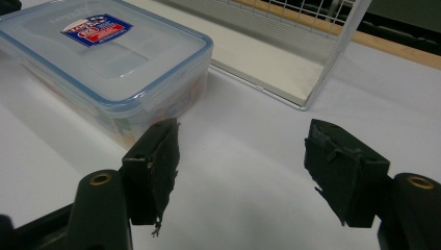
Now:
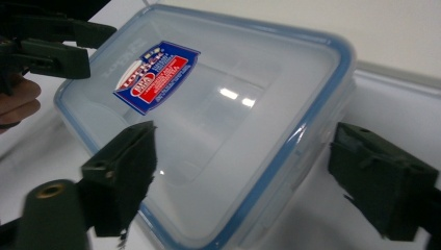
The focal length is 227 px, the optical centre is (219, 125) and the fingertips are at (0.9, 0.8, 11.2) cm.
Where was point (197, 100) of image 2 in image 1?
[127, 46]
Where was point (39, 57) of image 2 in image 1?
out of view
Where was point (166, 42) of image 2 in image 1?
[109, 15]
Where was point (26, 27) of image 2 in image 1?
out of view
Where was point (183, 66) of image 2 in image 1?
[121, 29]
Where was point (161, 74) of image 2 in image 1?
[104, 30]
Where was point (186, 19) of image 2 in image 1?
[125, 7]
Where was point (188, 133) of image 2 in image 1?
[120, 59]
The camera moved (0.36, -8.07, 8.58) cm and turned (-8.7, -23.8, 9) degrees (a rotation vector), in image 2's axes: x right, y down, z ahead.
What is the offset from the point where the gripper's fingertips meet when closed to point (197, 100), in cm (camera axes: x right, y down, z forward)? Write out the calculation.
Match in image 1: (127, 46)
Lens distortion: small
With the camera's turn undone = (127, 46) rotated by (8.7, 23.8, -9) degrees = (210, 22)
Parallax in y = 22 − 100 = -78 px
Pixels from centre = 22 − 125 = -103 px
Depth = (focal length × move down − pixels from centre × move ahead) ÷ parallax = (227 × (-8.07) − (-103) × 8.58) ÷ (-78) = (-1831.89 − (-883.74)) ÷ (-78) = -948.15 ÷ (-78) = 12.2 cm
Right of the camera = (x − centre x) × depth ÷ focal length = (197 − 219) × 12.2 ÷ 227 = -1.2 cm
Down from the camera = (y − centre y) × depth ÷ focal length = (100 − 125) × 12.2 ÷ 227 = -1.3 cm
From the fingertips = (right, down, depth) − fingertips = (-1.2, -1.3, 12.2) − (0.9, 0.8, 11.2) = (-2.1, -2.1, 1.0) cm
If I closed now, would that point be between the fingertips? maybe
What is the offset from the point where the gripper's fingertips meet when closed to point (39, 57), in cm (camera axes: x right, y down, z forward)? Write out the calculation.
Match in image 1: out of view, so can't triangulate
Estimated depth ≈ 15.3 cm
Right of the camera ≈ -12.3 cm
Down from the camera ≈ -4.6 cm
From the fingertips = (right, down, depth) − fingertips = (-12.3, -4.6, 15.3) − (0.9, 0.8, 11.2) = (-13.2, -5.4, 4.1) cm
If I closed now, would that point be between the fingertips? no
